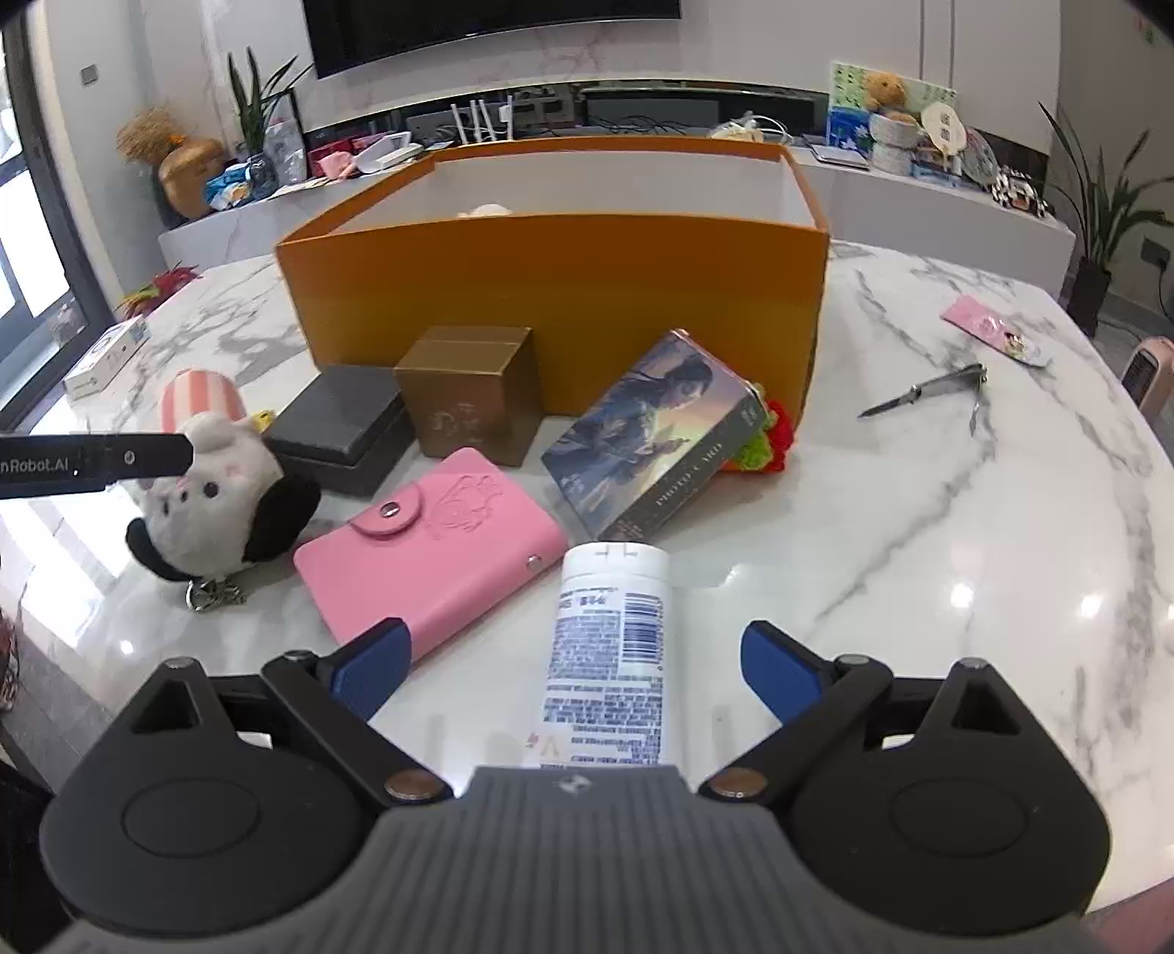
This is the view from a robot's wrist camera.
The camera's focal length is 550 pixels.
1. With the pink card as the destination, does the white tube travel closer to the camera or farther from the camera?
Farther
2. Is the width of the gold box at (470, 390) shorter than 4 cm?
No
3. Toward the gold box at (470, 390): must the pink card shift left or right in the frame?
Left
4. Say whether the pink wallet appears up or down from the gold box at (470, 390) in the image.
Down
5. If the robot picked up the dark grey box at (345, 434), which way would it have to carry it in the image to reach the white tube, down or up?
Down
6. To be at the photo card box at (654, 434), must the pink card go farther from the camera or closer to it?
Closer
